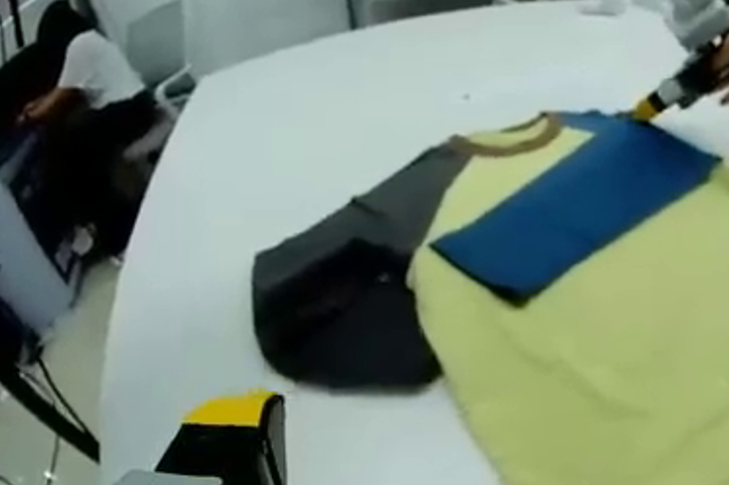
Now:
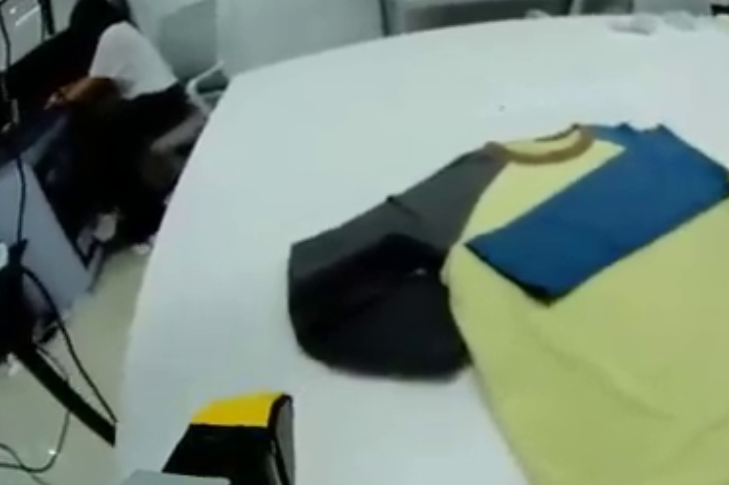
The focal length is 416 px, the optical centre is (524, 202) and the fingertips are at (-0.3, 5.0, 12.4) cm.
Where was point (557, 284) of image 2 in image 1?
[526, 284]
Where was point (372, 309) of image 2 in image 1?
[340, 319]
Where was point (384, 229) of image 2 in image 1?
[347, 234]
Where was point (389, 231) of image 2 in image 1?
[353, 236]
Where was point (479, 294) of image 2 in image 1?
[447, 298]
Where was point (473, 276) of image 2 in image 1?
[440, 279]
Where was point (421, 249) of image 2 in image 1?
[385, 253]
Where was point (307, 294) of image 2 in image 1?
[273, 306]
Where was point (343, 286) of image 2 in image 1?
[308, 296]
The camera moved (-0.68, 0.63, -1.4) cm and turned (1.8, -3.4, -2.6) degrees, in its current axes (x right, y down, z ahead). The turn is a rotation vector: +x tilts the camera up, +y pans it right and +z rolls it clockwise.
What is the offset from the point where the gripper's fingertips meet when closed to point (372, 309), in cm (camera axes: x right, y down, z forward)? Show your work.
Same point in image 1: (340, 319)
Lens distortion: too large to triangulate
Estimated depth ≈ 27.5 cm
Right of the camera ≈ -10.8 cm
Down from the camera ≈ 7.6 cm
From the fingertips = (right, down, depth) − fingertips = (-10.8, 7.6, 27.5) − (-0.3, 5.0, 12.4) = (-10.5, 2.6, 15.1) cm
Between the fingers? no
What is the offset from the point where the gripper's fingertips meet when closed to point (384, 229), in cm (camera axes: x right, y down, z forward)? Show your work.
Same point in image 1: (347, 234)
Lens distortion: too large to triangulate
Estimated depth ≈ 33.7 cm
Right of the camera ≈ -11.9 cm
Down from the camera ≈ 2.3 cm
From the fingertips = (right, down, depth) − fingertips = (-11.9, 2.3, 33.7) − (-0.3, 5.0, 12.4) = (-11.6, -2.7, 21.3) cm
Between the fingers? no
